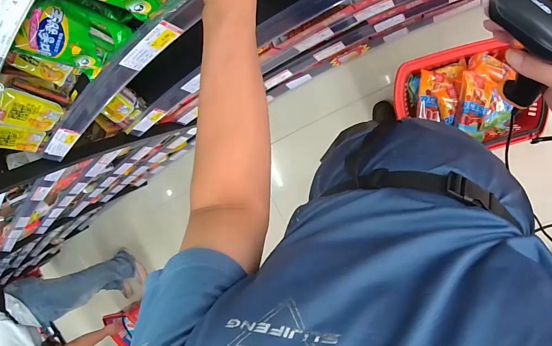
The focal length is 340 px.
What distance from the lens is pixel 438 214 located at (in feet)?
0.883

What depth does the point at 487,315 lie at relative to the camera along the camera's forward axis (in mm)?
187

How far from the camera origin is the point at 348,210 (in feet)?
1.018

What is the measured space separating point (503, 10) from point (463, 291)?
232mm

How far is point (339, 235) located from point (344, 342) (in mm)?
106

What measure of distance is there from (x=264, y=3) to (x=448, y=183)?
1.662 feet

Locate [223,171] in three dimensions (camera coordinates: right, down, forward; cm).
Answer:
(-5.2, -0.2, 32.9)

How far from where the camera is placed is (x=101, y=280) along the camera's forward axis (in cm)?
164.1

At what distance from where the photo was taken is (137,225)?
217.3cm

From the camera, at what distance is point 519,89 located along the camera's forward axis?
0.288 metres

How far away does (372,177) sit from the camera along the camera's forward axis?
348 mm

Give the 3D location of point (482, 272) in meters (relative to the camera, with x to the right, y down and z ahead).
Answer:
(0.160, 0.078, 0.220)

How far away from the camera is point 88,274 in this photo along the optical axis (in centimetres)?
152.2

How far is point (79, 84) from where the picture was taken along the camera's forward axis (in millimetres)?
467

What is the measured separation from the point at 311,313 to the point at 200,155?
0.201 m

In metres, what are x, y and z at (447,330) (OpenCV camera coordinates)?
(0.110, 0.103, 0.182)
